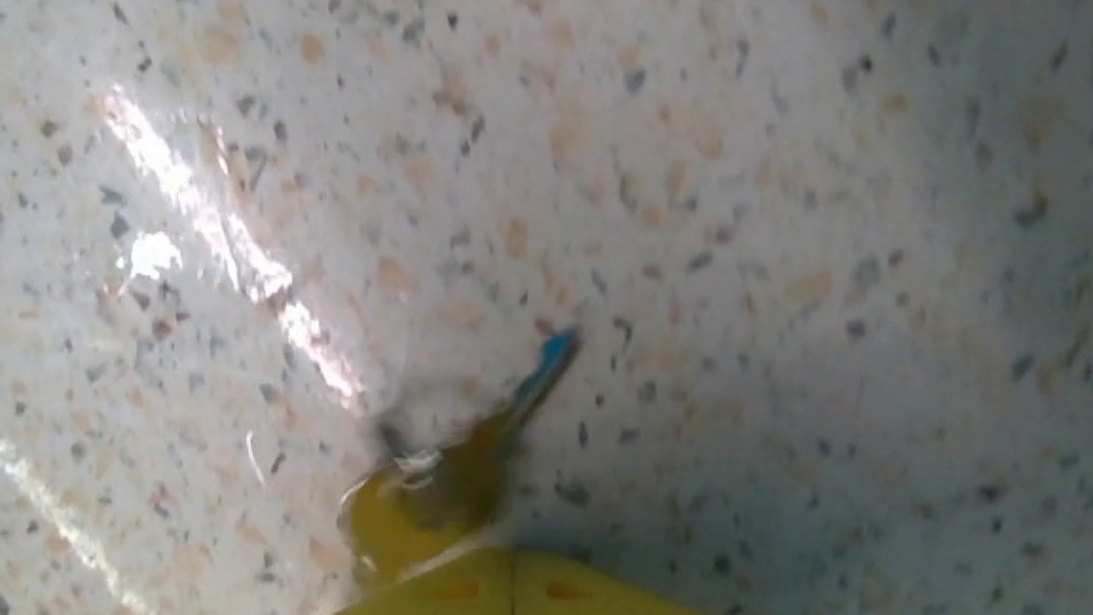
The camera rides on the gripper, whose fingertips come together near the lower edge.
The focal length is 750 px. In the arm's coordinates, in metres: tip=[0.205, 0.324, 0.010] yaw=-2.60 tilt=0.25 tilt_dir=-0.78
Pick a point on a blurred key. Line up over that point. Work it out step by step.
Blurred key: pixel (477, 448)
Going straight down, the gripper lands at: (515, 585)
Offset right in the image ≈ -0.005 m
Offset up in the image ≈ 0.018 m
Image right, in the arm's axes = (cos(yaw), sin(yaw)) = (cos(-2.60), sin(-2.60)) = (-0.857, -0.516)
Image up, in the arm's axes = (-sin(yaw), cos(yaw)) = (0.516, -0.857)
Move = offset right × image right + offset up × image up = -0.005 × (-0.857, -0.516) + 0.018 × (0.516, -0.857) = (0.014, -0.013) m
Goal = tip + move = (0.205, 0.324) + (0.014, -0.013) = (0.219, 0.311) m
Distance to move = √(0.014² + (-0.013)²) = 0.019 m
Lined up before moving (within 0.02 m)? 0.019 < 0.02, so yes
